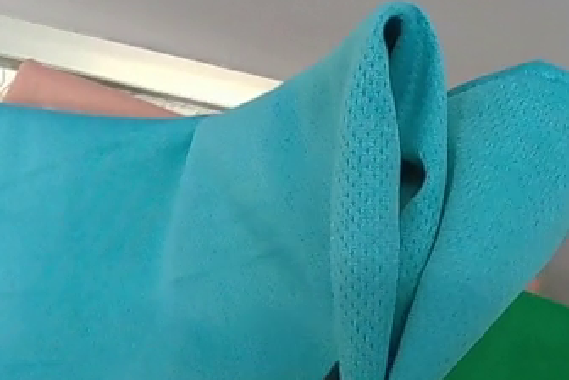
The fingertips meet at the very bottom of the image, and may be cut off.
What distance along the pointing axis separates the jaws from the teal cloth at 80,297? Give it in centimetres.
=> 5.2
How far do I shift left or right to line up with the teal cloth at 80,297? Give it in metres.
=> left by 0.094
